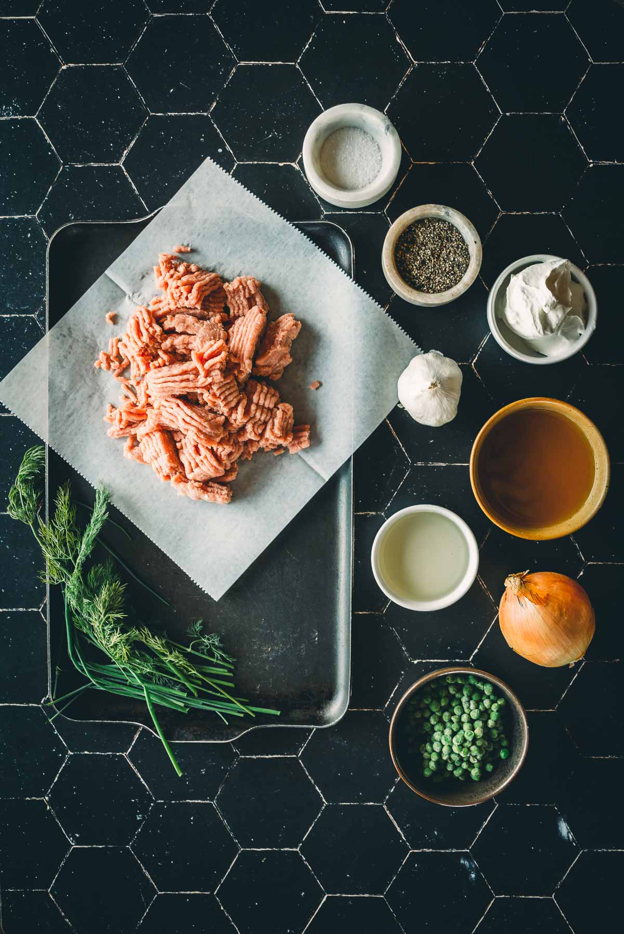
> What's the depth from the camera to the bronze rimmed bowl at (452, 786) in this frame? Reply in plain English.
About 0.623m.
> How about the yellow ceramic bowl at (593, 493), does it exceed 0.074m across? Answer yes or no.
Yes
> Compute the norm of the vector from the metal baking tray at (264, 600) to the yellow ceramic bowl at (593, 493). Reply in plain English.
Around 0.275m, point to point.
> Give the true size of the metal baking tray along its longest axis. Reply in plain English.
around 0.436m
